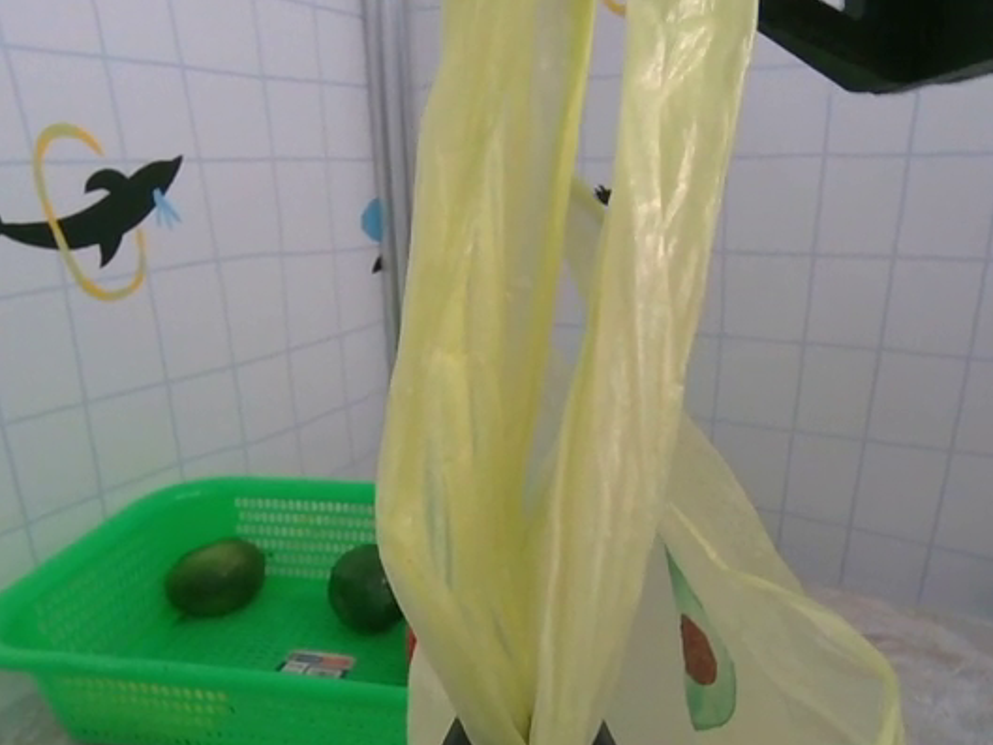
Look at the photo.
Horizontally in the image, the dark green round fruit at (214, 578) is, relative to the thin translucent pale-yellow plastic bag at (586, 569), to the left.
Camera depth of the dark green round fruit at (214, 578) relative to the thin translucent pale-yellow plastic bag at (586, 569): farther.
